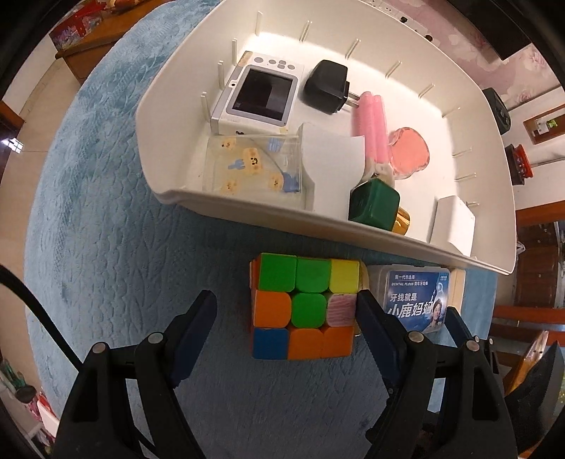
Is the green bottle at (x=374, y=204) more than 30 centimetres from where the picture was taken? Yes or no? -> No.
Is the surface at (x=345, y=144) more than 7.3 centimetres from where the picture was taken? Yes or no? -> Yes.
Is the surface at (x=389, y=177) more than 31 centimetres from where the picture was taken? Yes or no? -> No.
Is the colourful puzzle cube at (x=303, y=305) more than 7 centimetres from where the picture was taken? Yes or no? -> Yes.
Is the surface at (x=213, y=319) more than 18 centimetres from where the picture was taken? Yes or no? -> No.
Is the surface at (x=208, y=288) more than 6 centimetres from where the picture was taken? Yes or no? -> Yes.
